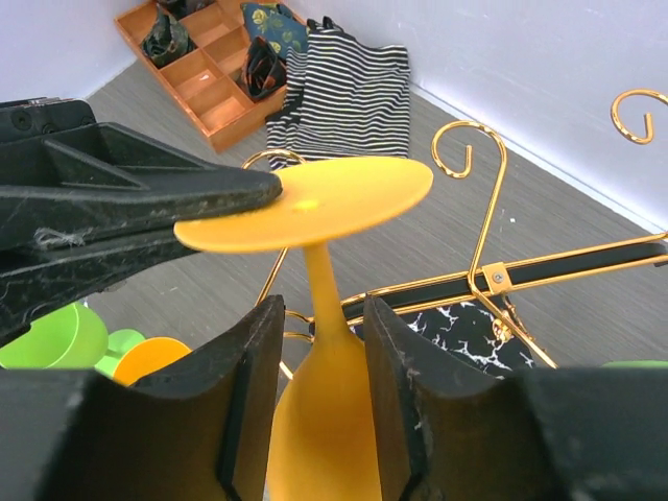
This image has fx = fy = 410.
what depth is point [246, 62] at Roughly 62.8 cm.
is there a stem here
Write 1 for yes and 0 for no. 1
